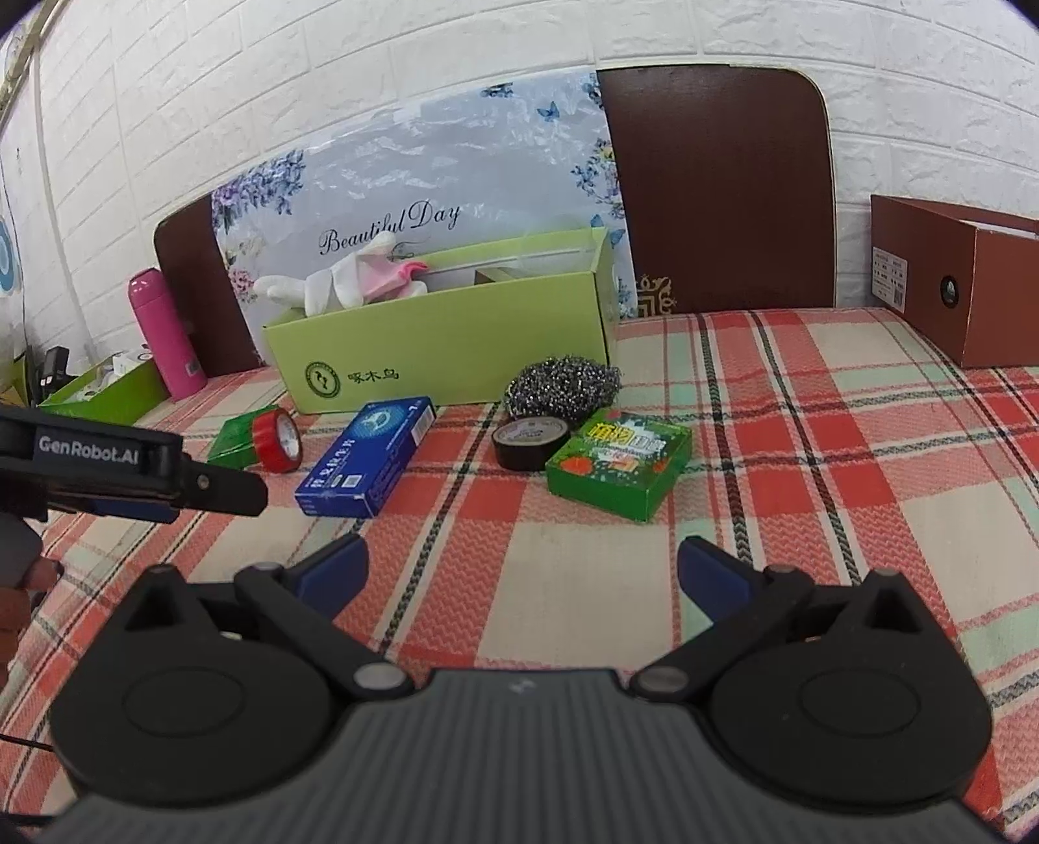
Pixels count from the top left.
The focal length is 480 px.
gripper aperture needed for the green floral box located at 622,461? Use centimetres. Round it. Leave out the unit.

6

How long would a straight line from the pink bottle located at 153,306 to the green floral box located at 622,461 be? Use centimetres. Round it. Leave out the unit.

65

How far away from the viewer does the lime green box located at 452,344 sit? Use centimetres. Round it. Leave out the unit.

33

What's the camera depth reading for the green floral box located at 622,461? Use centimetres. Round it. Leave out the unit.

24

